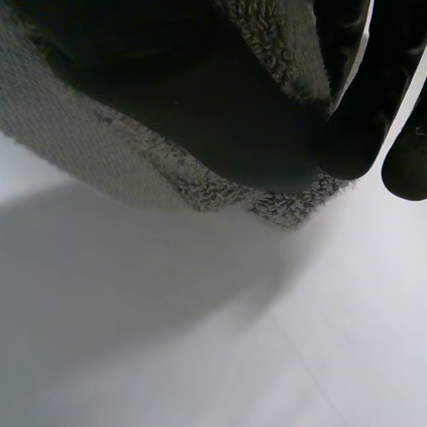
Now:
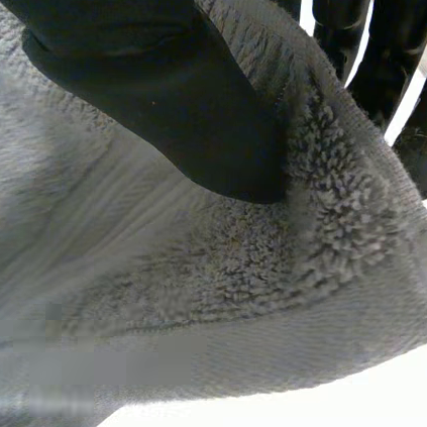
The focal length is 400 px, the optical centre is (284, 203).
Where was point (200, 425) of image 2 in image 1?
out of view
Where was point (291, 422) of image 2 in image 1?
out of view
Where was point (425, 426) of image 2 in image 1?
out of view
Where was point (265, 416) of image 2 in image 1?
out of view
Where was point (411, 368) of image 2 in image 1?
out of view
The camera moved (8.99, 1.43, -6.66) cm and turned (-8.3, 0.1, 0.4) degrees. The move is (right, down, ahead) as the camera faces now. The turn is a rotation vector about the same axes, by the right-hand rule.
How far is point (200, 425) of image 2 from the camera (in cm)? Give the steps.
Match in image 1: out of view, so can't triangulate
Estimated depth ≈ 23.3 cm
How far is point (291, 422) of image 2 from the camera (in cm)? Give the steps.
Match in image 1: out of view, so can't triangulate
Estimated depth ≈ 26.5 cm
